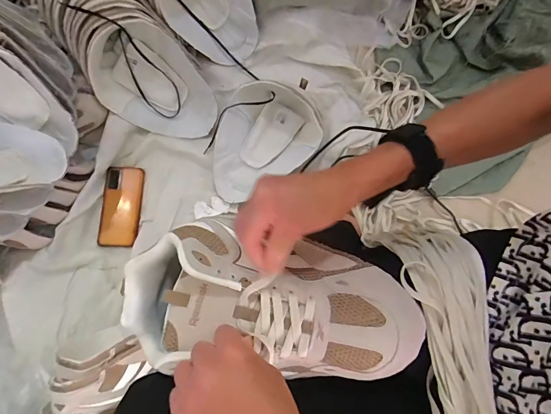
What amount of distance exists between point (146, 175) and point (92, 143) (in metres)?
0.145

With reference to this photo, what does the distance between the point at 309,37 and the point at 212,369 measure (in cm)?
73.3

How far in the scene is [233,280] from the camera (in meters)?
0.302

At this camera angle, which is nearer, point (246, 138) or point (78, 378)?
point (78, 378)

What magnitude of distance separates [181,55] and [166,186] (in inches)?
10.00

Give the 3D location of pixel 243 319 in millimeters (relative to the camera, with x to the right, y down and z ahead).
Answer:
(-28, 98, 303)

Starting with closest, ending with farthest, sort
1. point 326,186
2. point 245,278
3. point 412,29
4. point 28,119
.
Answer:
point 326,186, point 245,278, point 28,119, point 412,29

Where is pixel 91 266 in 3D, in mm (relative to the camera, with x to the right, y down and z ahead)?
(-361, 118, 688)

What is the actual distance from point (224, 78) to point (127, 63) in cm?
19.8

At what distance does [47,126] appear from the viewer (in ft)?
2.104

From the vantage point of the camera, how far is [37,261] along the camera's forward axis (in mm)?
661

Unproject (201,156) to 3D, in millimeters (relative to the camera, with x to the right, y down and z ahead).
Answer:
(-153, -106, 729)

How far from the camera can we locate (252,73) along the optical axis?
2.565 ft

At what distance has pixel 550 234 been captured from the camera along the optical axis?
0.322 m

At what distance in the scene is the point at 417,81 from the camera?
76.2 cm

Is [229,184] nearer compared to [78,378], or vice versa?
[78,378]

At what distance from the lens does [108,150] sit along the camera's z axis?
696 millimetres

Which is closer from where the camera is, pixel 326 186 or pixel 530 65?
pixel 326 186

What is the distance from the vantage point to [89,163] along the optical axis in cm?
73.0

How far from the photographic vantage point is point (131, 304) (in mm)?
326

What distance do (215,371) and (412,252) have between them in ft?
0.753

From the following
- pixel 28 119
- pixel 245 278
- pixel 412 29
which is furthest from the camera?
pixel 412 29

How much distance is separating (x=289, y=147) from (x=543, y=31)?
0.551 metres
